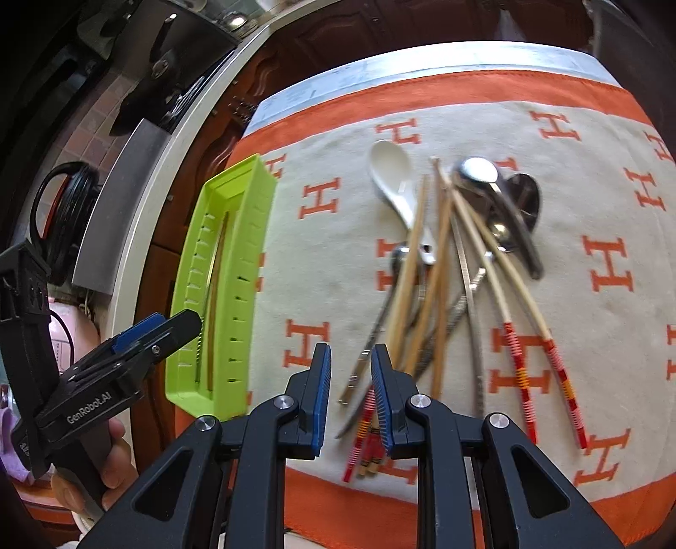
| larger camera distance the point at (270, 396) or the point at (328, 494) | the point at (270, 396) |
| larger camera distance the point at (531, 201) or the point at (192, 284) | the point at (192, 284) |
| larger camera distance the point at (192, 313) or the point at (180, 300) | the point at (180, 300) |
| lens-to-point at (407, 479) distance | 15.6 cm |
